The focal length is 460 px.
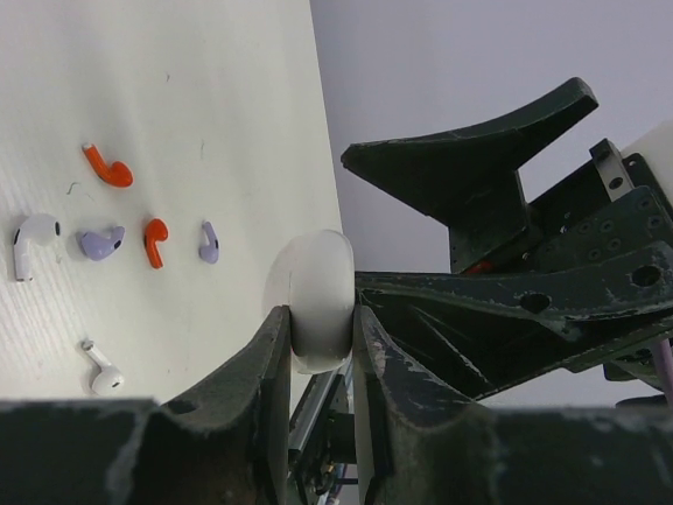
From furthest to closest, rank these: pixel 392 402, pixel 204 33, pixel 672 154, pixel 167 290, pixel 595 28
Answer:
pixel 595 28 > pixel 204 33 > pixel 167 290 > pixel 672 154 > pixel 392 402

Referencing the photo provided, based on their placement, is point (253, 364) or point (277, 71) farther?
point (277, 71)

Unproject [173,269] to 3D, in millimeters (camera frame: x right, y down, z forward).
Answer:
(-115, 12, 318)

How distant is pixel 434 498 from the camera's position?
3.9cm

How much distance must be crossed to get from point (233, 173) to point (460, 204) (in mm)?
227

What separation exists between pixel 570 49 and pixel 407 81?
0.762 ft

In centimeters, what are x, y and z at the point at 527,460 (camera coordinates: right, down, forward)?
(1.4, 1.5, 3.2)

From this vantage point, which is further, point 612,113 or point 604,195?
point 612,113

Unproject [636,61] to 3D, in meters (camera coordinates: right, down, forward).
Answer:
(0.416, -0.266, 0.632)

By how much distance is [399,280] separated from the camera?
0.172 m

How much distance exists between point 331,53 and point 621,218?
636 millimetres

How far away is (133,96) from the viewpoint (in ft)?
0.935

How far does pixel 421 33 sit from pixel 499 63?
0.408 feet

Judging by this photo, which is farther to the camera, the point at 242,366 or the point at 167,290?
the point at 167,290

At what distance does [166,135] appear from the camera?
316 mm

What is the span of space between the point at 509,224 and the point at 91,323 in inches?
8.93

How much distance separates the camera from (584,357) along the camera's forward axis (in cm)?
15.7

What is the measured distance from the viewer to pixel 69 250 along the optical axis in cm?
23.3

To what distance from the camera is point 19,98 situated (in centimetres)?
20.9

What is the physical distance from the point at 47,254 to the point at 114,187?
0.062 m

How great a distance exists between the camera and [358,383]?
0.085 metres

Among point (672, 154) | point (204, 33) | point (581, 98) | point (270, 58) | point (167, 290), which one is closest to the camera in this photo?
point (672, 154)

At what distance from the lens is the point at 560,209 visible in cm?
22.3
